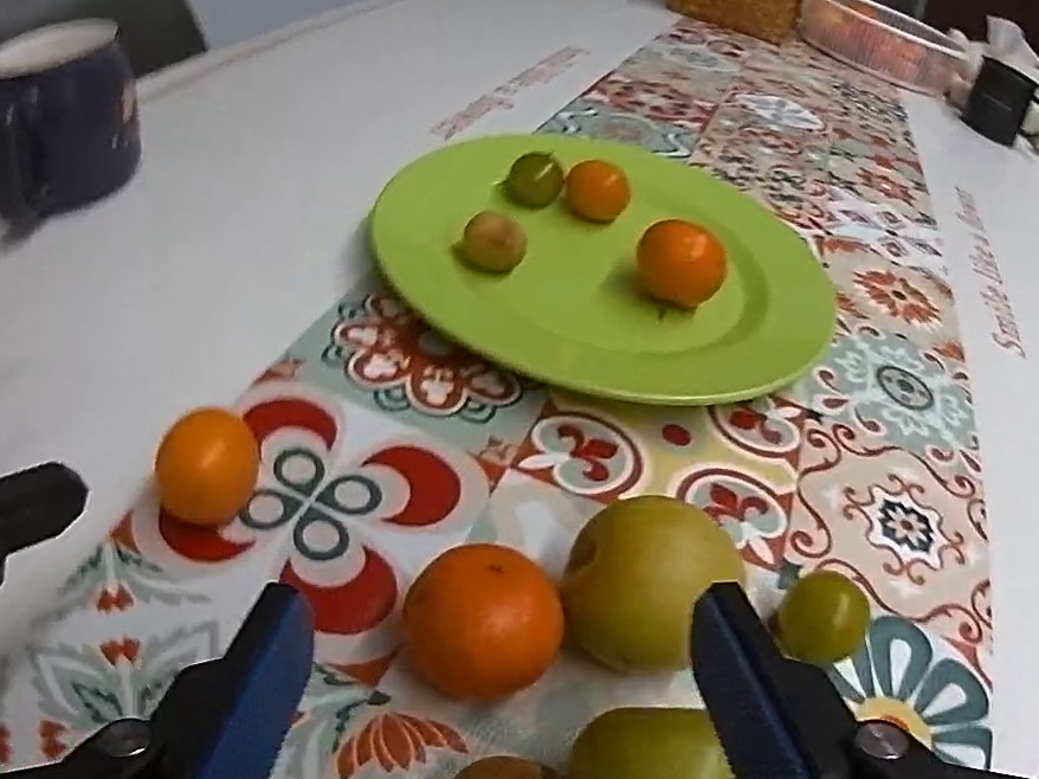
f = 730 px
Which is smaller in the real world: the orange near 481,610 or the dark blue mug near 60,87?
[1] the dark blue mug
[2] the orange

[2] the orange

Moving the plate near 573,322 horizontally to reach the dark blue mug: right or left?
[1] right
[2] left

[2] left

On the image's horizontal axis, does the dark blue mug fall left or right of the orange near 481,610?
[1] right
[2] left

[2] left

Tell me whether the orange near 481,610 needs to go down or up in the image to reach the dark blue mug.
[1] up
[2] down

[1] up

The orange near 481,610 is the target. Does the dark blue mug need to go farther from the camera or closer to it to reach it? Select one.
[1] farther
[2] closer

[2] closer

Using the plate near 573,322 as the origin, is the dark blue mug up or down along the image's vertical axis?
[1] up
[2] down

[1] up

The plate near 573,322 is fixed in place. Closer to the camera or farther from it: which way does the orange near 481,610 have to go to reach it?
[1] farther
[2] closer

[1] farther

